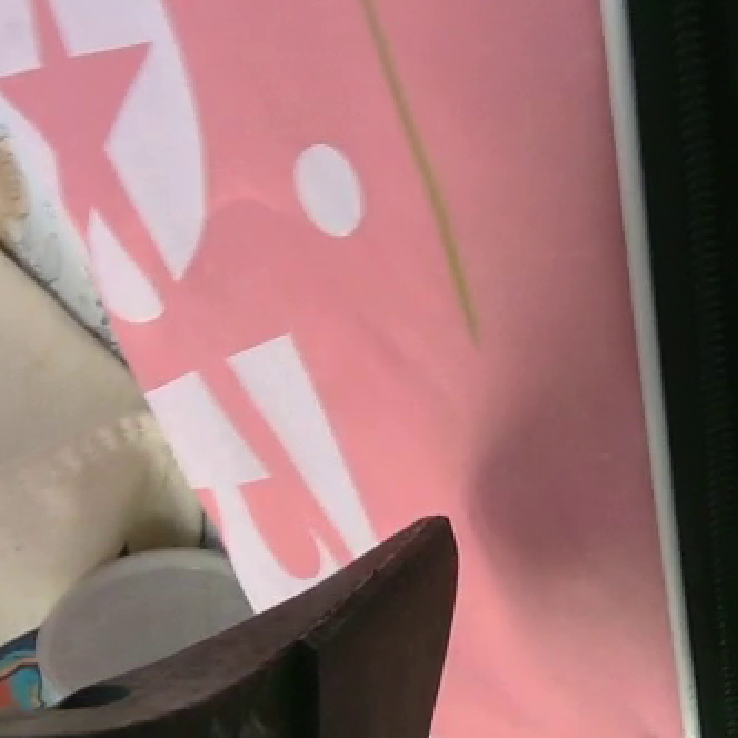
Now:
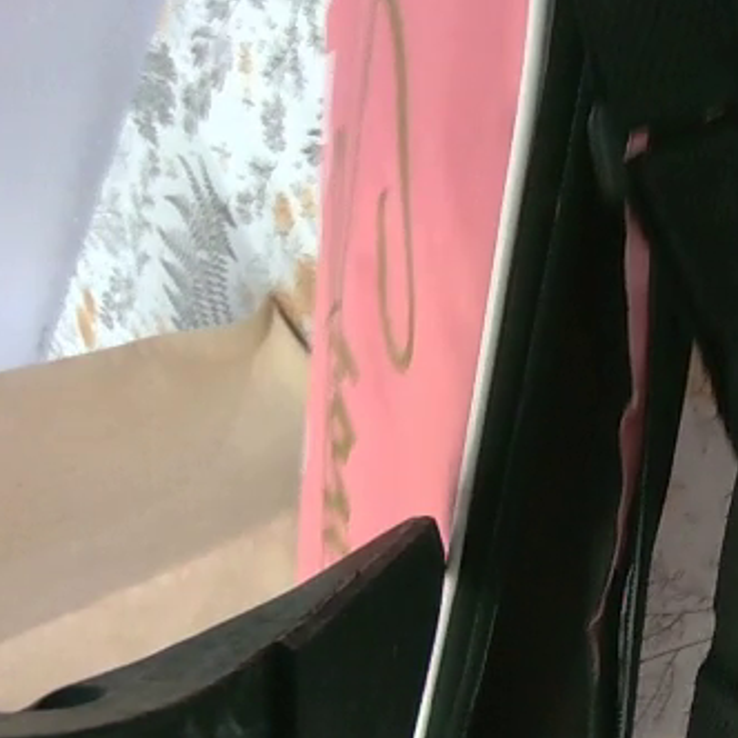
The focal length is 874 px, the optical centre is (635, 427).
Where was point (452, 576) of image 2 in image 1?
moved
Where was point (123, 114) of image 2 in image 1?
out of view
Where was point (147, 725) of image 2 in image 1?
on the gripper
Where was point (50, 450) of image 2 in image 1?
out of view
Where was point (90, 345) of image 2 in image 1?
out of view
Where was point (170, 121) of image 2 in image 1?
out of view
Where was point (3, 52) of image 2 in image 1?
out of view
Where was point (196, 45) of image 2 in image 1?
out of view
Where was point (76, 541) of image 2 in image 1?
out of view
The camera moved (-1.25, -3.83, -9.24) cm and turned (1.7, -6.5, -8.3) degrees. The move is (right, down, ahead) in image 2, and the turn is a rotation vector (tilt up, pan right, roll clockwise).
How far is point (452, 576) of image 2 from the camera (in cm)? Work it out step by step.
Same point in image 1: it moved, so can't triangulate
Estimated depth ≈ 14.2 cm
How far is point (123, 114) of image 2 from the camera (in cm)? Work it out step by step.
Same point in image 1: out of view, so can't triangulate
Estimated depth ≈ 52.6 cm
